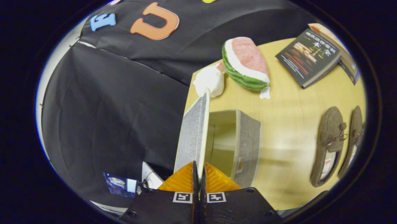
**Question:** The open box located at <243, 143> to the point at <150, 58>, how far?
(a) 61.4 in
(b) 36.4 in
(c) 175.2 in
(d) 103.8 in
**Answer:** b

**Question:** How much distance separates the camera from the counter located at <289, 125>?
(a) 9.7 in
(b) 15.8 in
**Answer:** a

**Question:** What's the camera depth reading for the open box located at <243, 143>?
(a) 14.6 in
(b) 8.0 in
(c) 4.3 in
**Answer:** b

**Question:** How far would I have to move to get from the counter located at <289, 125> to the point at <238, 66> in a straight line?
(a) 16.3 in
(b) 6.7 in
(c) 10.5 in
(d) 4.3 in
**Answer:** c

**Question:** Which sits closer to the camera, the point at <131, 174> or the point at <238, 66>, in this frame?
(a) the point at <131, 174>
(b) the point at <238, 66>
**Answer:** b

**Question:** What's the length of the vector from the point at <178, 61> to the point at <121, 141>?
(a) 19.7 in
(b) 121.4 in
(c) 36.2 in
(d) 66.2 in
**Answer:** c

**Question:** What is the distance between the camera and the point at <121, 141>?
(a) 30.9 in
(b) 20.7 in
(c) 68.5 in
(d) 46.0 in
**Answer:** a

